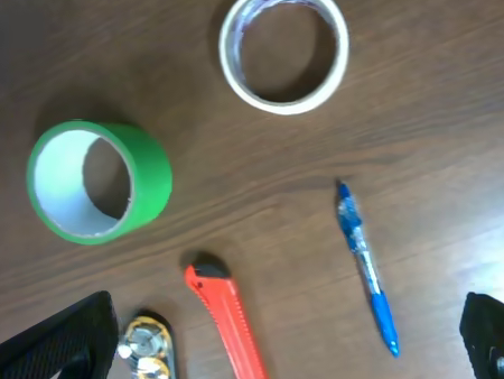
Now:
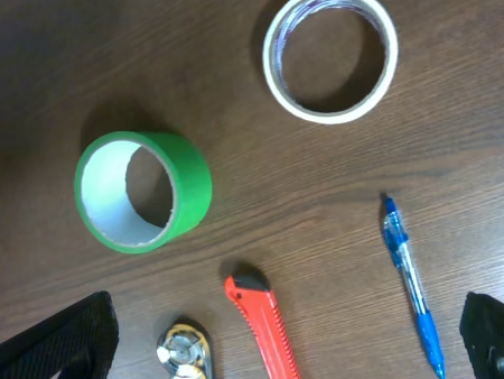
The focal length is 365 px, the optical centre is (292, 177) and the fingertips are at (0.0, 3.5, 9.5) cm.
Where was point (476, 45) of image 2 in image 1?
[420, 40]
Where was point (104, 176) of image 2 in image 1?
[59, 167]
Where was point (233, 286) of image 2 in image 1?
[194, 275]
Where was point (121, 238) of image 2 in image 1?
[77, 229]
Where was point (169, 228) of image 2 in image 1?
[127, 218]
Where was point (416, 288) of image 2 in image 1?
[370, 271]
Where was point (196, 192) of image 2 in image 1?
[154, 183]
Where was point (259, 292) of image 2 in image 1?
[220, 280]
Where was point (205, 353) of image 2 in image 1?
[167, 345]
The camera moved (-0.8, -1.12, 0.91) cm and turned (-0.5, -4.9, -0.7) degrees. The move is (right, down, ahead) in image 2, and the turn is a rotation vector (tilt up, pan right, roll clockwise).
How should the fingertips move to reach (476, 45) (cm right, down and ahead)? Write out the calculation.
Match in image 1: (420, 40)
Lens distortion: small, but there's too little parallax to triangulate reliably
Estimated depth ≈ 24.4 cm
Right of the camera = (x - centre x) × depth / focal length = (476 - 292) × 24.4 / 365 = 12.3 cm
Down from the camera = (y - centre y) × depth / focal length = (45 - 177) × 24.4 / 365 = -8.8 cm
Offset = (right, down, depth) - fingertips = (12.3, -8.8, 24.4) - (0.0, 3.5, 9.5) = (12.3, -12.3, 14.9) cm
Between the fingers? no
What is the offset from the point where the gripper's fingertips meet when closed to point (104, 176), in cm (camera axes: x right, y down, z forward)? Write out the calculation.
Match in image 1: (59, 167)
Lens distortion: small
With the camera's turn undone = (59, 167) rotated by (0.5, 4.9, 0.7) degrees = (101, 162)
Shift in y = 162 - 176 = -14 px
Pixels from centre = 162 - 177 = -15 px
Depth = (focal length × move down - pixels from centre × move ahead) / shift = (365 × (-1.12) - (-15) × 0.91) / (-14) = (-408.8 - (-13.65)) / (-14) = -395.15 / (-14) = 28.2 cm
Right of the camera = (x - centre x) × depth / focal length = (104 - 292) × 28.2 / 365 = -14.5 cm
Down from the camera = (y - centre y) × depth / focal length = (176 - 177) × 28.2 / 365 = -0.1 cm
Offset = (right, down, depth) - fingertips = (-14.5, -0.1, 28.2) - (0.0, 3.5, 9.5) = (-14.5, -3.6, 18.7) cm
Between the fingers? no
